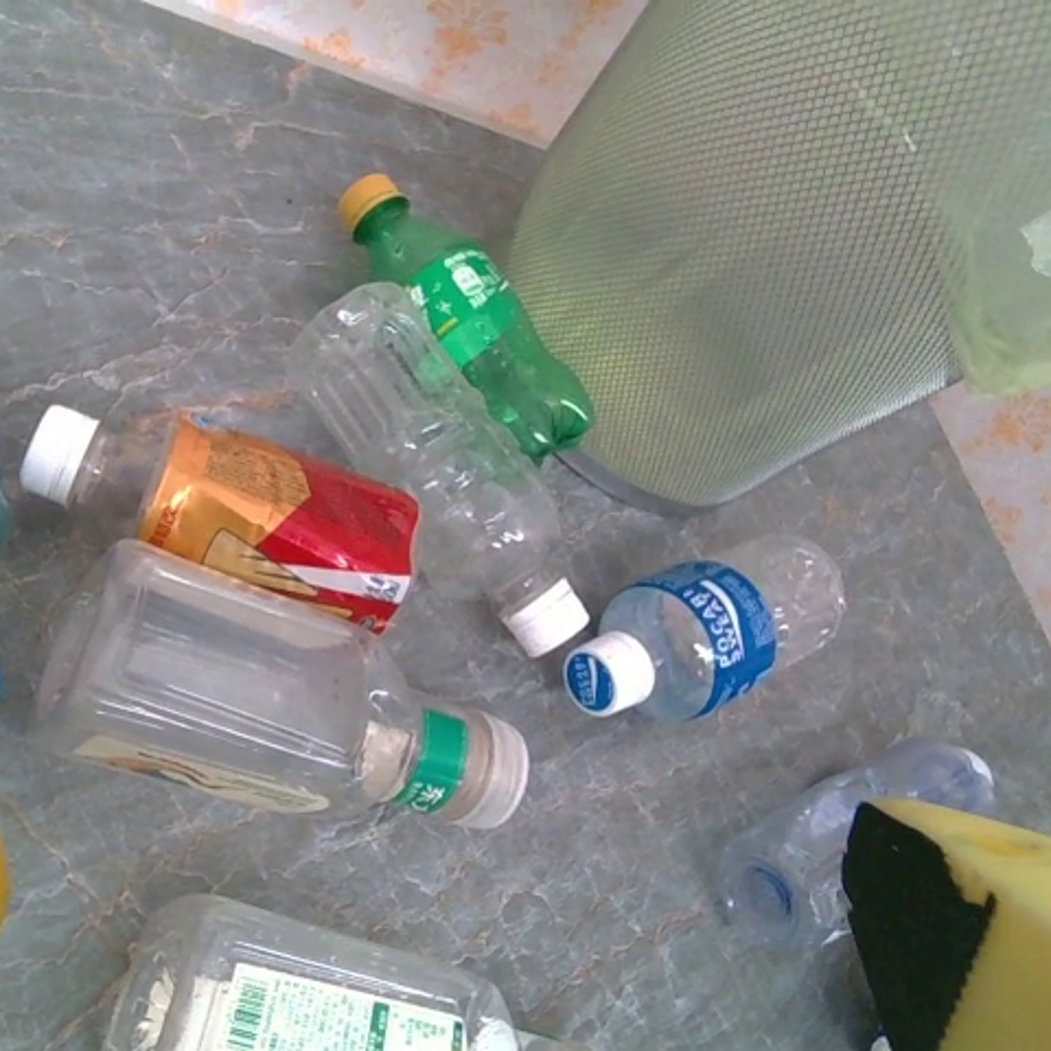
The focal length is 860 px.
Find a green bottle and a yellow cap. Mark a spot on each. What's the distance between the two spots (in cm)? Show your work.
Green bottle: pixel (533, 393), depth ≈ 38.1 cm
Yellow cap: pixel (377, 187), depth ≈ 40.9 cm
Offset in the image plane ≈ 12.4 cm
Depth offset = 40.9 − 38.1 = 2.8 cm
Distance = √(offset in the image plane² + depth offset²) = √(12.4² + 2.8²) = 12.7 cm
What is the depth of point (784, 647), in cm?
38.1
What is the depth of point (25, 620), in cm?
28.3
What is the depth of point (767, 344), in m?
0.35
